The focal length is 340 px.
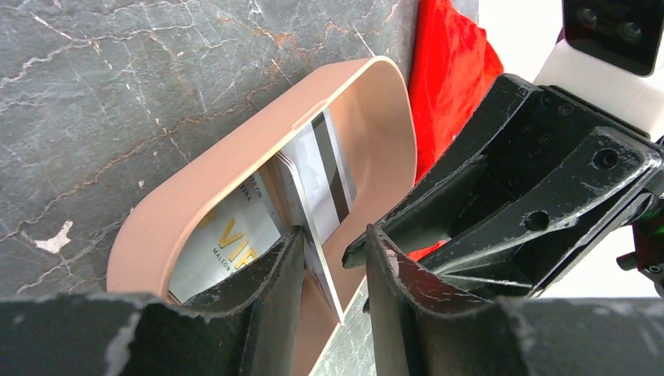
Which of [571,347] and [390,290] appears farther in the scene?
[390,290]

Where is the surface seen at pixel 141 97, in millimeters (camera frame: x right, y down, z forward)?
(-72, -34, 124)

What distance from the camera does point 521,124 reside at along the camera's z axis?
0.535 feet

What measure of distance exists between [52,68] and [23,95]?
0.011 m

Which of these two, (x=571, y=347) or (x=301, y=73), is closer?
(x=571, y=347)

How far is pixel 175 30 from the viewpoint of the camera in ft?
0.434

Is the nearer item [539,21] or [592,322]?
[592,322]

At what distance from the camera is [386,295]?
8.2 centimetres

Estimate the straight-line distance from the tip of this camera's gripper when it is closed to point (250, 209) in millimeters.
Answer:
39

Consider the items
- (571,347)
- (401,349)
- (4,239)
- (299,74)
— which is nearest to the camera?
(571,347)

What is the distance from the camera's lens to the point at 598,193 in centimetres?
12.5

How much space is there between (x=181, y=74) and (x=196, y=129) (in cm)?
2.3

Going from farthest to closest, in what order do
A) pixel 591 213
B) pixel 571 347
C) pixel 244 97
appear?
pixel 244 97
pixel 591 213
pixel 571 347

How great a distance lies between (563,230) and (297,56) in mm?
160

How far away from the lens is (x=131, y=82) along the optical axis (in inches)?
4.75

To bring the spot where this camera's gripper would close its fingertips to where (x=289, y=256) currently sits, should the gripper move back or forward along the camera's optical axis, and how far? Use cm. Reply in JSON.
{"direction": "back", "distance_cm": 4.5}

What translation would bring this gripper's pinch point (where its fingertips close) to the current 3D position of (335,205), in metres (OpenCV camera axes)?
(0.001, -0.008, 0.070)

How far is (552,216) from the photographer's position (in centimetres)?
13.2

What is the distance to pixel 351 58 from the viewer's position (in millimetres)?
238

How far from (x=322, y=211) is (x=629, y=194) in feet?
0.476

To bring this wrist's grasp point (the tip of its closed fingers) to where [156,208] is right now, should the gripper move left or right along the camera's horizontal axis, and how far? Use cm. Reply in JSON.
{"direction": "left", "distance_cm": 5.8}

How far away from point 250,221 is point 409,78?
235 mm

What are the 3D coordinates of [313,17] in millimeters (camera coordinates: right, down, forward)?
(-14, -102, 201)

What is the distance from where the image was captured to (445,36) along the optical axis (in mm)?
346

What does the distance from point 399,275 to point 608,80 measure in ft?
0.445

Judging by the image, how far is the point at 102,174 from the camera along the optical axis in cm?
11.6

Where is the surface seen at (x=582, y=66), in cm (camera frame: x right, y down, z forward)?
(11.2, -5.6, 15.3)
